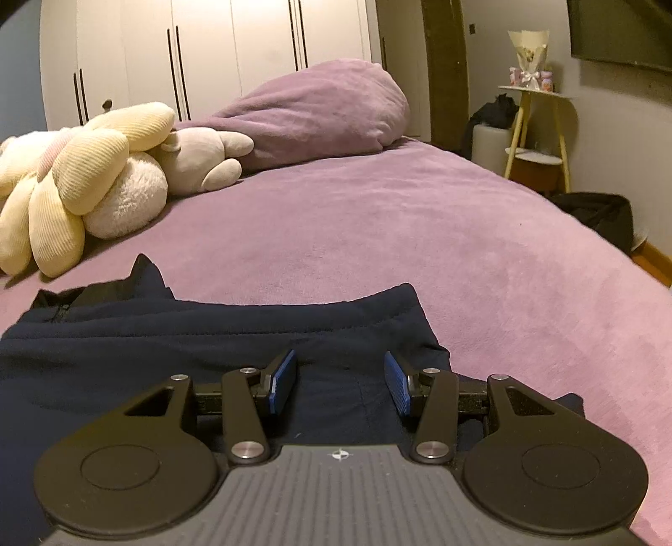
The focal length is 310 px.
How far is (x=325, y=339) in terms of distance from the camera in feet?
0.449

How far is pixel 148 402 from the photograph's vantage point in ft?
0.236

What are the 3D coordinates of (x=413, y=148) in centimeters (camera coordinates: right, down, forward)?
(16.1, -30.0, 63.5)

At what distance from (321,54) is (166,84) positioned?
1.025m

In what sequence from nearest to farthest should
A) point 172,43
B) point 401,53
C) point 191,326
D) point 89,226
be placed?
1. point 191,326
2. point 89,226
3. point 172,43
4. point 401,53

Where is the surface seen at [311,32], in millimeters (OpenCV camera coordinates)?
(-181, -1550, 1464)

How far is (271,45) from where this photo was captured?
148.0 centimetres

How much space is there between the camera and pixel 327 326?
0.476ft

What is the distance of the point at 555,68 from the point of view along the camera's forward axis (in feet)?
4.062

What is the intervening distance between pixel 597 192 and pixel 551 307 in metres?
1.590

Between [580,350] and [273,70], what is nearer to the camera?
[580,350]

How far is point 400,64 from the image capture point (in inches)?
112.29

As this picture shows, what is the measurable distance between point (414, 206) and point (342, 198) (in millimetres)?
100

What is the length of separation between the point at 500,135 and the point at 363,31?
1.092 metres

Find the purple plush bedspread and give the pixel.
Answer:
(420, 235)

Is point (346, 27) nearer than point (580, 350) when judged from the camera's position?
No

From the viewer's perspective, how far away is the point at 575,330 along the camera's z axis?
0.560 ft

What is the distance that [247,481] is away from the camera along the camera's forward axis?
47mm
